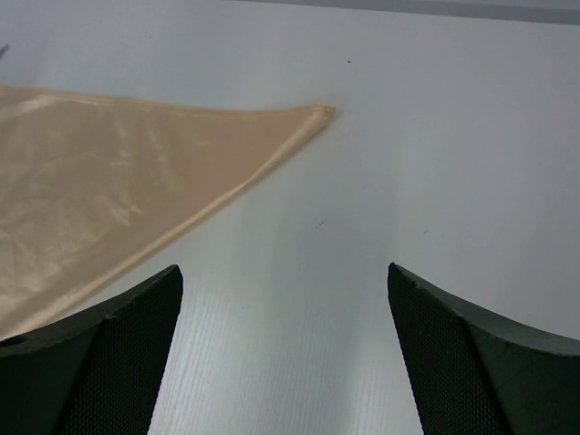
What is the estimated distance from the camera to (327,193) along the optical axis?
1.255ft

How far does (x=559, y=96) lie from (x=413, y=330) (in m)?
0.402

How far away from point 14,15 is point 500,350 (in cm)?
69.4

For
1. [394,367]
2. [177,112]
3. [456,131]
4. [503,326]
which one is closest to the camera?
[503,326]

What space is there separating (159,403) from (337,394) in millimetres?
175

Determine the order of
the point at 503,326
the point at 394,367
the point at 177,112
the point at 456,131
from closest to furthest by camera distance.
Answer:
the point at 503,326 < the point at 394,367 < the point at 456,131 < the point at 177,112

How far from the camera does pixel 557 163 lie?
0.364 meters

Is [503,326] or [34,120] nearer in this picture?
[503,326]

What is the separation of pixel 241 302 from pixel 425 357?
0.274 meters

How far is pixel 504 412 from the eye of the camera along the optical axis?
0.069 metres

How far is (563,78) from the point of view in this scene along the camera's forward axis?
38.8cm

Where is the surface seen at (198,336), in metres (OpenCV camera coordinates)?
(-0.093, 0.120, 0.358)

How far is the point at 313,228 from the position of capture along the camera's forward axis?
1.229 ft

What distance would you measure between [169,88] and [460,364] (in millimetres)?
449

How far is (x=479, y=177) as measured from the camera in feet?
1.212

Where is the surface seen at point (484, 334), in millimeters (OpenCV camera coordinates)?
(43, 26, 77)

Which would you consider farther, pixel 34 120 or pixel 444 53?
pixel 34 120

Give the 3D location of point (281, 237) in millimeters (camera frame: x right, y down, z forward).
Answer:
(-9, 21, 376)

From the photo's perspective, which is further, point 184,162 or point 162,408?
point 184,162

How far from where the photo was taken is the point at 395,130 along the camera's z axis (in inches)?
15.49

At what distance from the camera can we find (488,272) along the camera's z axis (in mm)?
344

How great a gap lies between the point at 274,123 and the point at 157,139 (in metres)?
0.141

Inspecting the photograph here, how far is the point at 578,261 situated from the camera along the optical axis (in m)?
0.338
